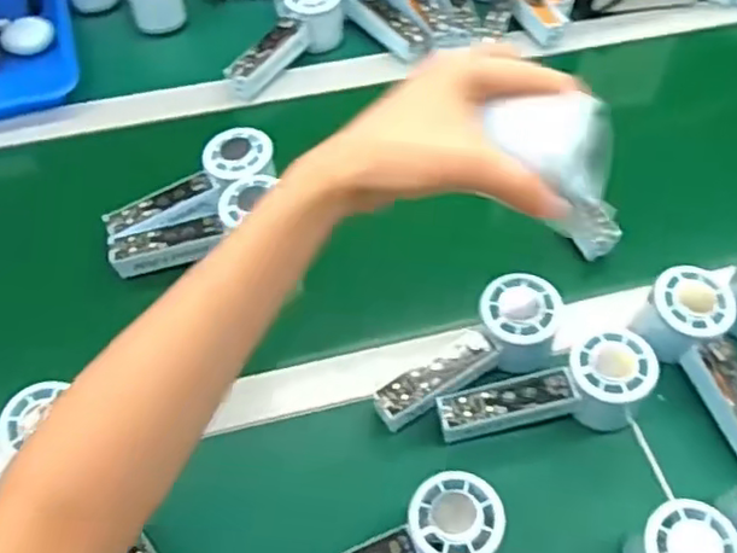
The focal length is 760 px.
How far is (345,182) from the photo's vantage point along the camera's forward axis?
0.375 meters

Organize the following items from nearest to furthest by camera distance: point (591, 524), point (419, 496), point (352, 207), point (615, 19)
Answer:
point (352, 207) → point (419, 496) → point (591, 524) → point (615, 19)

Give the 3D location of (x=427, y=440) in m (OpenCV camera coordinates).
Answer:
(0.043, 0.120, 0.556)

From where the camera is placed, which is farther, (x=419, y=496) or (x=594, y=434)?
(x=594, y=434)

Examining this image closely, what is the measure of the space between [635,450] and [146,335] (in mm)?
368

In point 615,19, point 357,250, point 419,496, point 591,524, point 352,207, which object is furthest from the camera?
point 357,250

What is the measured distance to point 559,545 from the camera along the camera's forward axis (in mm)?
515

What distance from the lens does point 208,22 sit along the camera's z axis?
2.949 ft

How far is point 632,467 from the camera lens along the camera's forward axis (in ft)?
1.779

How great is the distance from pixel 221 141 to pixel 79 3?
0.320m

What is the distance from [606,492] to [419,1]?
0.534 m

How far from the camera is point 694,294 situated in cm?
55.8

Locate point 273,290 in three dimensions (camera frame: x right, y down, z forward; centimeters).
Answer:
(-4.8, 0.7, 38.1)

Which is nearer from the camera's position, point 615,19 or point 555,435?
point 555,435

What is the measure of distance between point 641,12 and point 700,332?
46.8 cm

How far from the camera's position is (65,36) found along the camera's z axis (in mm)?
805

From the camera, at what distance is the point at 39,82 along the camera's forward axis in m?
0.802

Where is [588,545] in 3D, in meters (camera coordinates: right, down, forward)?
(0.148, 0.181, 0.513)

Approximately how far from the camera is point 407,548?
18.56 inches

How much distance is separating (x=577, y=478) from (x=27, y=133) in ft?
1.937

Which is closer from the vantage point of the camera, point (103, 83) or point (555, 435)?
point (555, 435)

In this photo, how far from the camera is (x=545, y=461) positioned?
546 mm

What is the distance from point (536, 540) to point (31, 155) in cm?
70.1
